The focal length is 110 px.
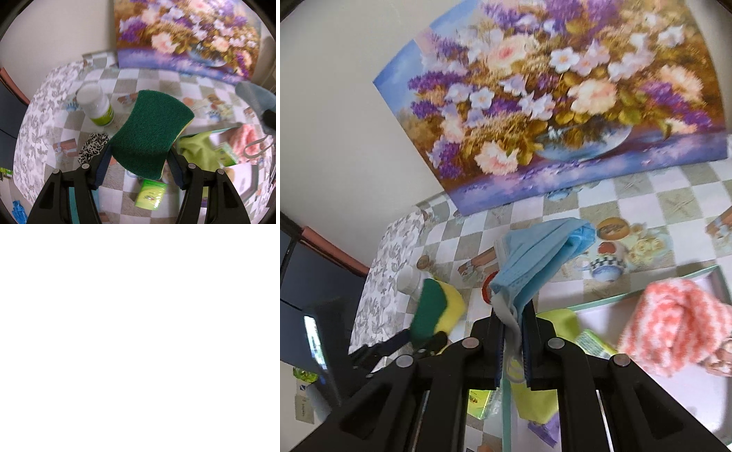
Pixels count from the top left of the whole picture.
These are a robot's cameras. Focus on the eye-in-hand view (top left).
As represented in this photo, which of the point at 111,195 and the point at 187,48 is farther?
the point at 187,48

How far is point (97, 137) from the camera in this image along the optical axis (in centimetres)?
21.9

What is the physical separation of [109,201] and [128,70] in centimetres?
38.5

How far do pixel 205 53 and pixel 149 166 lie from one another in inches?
14.47

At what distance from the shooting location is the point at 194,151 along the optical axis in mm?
189

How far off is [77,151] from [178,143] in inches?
9.26

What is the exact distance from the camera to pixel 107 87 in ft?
1.006

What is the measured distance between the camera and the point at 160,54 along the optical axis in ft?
0.937

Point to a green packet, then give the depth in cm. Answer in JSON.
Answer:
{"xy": [150, 194], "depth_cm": 15.9}

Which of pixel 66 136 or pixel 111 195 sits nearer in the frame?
pixel 111 195

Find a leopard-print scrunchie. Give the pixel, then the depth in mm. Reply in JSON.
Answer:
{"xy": [93, 147], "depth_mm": 195}

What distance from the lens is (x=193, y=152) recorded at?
188mm

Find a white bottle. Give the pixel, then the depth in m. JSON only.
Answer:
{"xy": [96, 108], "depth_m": 0.182}

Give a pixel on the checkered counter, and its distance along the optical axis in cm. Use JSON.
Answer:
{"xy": [172, 82], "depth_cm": 29.9}

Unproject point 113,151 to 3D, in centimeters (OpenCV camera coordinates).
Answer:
(-2.7, 3.7, 11.3)

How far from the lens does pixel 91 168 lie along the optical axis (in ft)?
0.237

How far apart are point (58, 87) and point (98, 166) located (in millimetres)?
431

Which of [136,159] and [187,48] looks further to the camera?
[187,48]

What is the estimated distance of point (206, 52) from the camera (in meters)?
0.242

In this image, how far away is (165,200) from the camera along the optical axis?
6.59 inches

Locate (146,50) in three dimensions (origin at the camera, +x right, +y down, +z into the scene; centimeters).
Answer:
(2.9, -21.4, 28.4)
